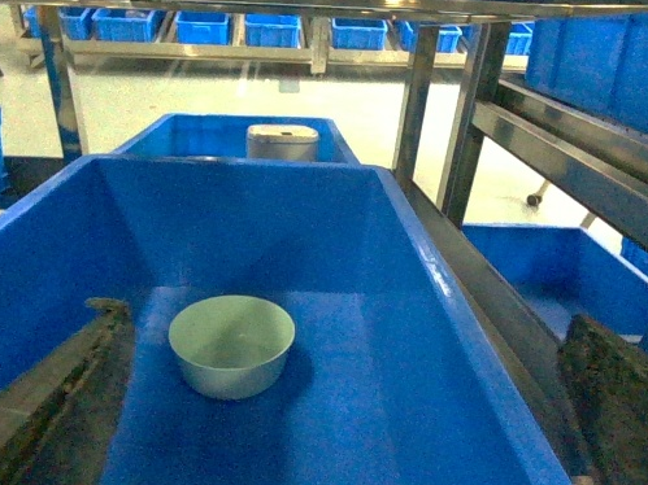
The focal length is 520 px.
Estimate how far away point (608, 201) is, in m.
0.556
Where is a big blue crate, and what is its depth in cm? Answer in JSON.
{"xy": [421, 311], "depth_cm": 38.2}
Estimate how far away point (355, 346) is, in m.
0.554
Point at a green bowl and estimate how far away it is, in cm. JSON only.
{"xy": [230, 343], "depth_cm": 54.4}
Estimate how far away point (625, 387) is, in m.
0.080
